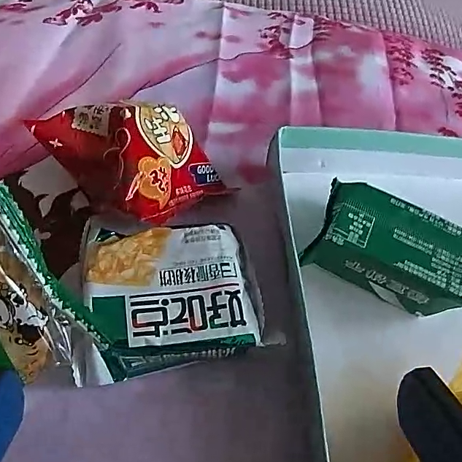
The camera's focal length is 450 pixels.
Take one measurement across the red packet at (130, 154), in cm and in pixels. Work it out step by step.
Physical span ≈ 5.5 cm
Edge pixels: (79, 185), (186, 121)
Apparent span = √((186 - 79)² + (185 - 121)²) = 125 px
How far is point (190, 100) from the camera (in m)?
0.251
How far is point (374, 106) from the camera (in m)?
0.258
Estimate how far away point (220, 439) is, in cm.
15.7
